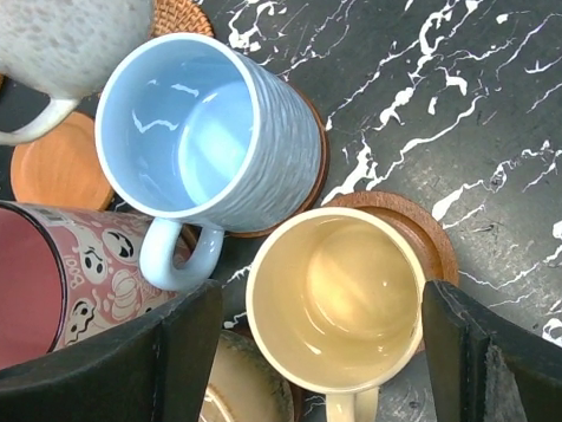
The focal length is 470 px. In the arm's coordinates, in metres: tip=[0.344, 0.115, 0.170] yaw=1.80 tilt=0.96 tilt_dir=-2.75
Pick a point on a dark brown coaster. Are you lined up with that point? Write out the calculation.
Dark brown coaster: pixel (407, 216)
Where the gripper would land if lowered straight down: (377, 276)
Offset right in the picture ≈ 0.019 m
Offset up in the picture ≈ 0.037 m
Picture right, in the arm's axes = (cos(yaw), sin(yaw)) = (cos(1.80), sin(1.80)) = (-0.227, 0.974)
Picture up, in the arm's axes = (-sin(yaw), cos(yaw)) = (-0.974, -0.227)
Move = offset right × picture right + offset up × picture up = 0.019 × (-0.227, 0.974) + 0.037 × (-0.974, -0.227) = (-0.040, 0.010) m
Target = tip + move = (0.344, 0.115) + (-0.040, 0.010) = (0.304, 0.125) m
Distance to move = √((-0.040)² + 0.010²) = 0.041 m
Lined up (within 0.02 m)? 0.041 ≥ 0.02, so no
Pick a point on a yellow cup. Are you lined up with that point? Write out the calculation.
Yellow cup: pixel (337, 279)
Where the gripper would land if lowered straight down: (377, 276)
Offset right in the picture ≈ -0.025 m
Offset up in the picture ≈ -0.002 m
Picture right, in the arm's axes = (cos(yaw), sin(yaw)) = (cos(1.80), sin(1.80)) = (-0.227, 0.974)
Picture up, in the arm's axes = (-sin(yaw), cos(yaw)) = (-0.974, -0.227)
Move = offset right × picture right + offset up × picture up = -0.025 × (-0.227, 0.974) + (-0.002) × (-0.974, -0.227) = (0.008, -0.024) m
Target = tip + move = (0.344, 0.115) + (0.008, -0.024) = (0.352, 0.091) m
Distance to move = √(0.008² + (-0.024)²) = 0.025 m
Lined up (within 0.02 m)? 0.025 ≥ 0.02, so no
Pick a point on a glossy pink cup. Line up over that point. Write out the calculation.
Glossy pink cup: pixel (74, 264)
Where the gripper would land if lowered straight down: (377, 276)
Offset right in the picture ≈ -0.124 m
Offset up in the picture ≈ 0.007 m
Picture right, in the arm's axes = (cos(yaw), sin(yaw)) = (cos(1.80), sin(1.80)) = (-0.227, 0.974)
Picture up, in the arm's axes = (-sin(yaw), cos(yaw)) = (-0.974, -0.227)
Move = offset right × picture right + offset up × picture up = -0.124 × (-0.227, 0.974) + 0.007 × (-0.974, -0.227) = (0.021, -0.122) m
Target = tip + move = (0.344, 0.115) + (0.021, -0.122) = (0.365, -0.007) m
Distance to move = √(0.021² + (-0.122)²) = 0.124 m
Already lined up (within 0.02 m)? 0.124 ≥ 0.02, so no
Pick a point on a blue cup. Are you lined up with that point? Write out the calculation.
Blue cup: pixel (208, 142)
Where the gripper would land if lowered straight down: (377, 276)
Offset right in the picture ≈ -0.111 m
Offset up in the picture ≈ 0.088 m
Picture right, in the arm's axes = (cos(yaw), sin(yaw)) = (cos(1.80), sin(1.80)) = (-0.227, 0.974)
Picture up, in the arm's axes = (-sin(yaw), cos(yaw)) = (-0.974, -0.227)
Move = offset right × picture right + offset up × picture up = -0.111 × (-0.227, 0.974) + 0.088 × (-0.974, -0.227) = (-0.061, -0.128) m
Target = tip + move = (0.344, 0.115) + (-0.061, -0.128) = (0.283, -0.013) m
Distance to move = √((-0.061)² + (-0.128)²) = 0.142 m
Lined up (within 0.02 m)? 0.142 ≥ 0.02, so no
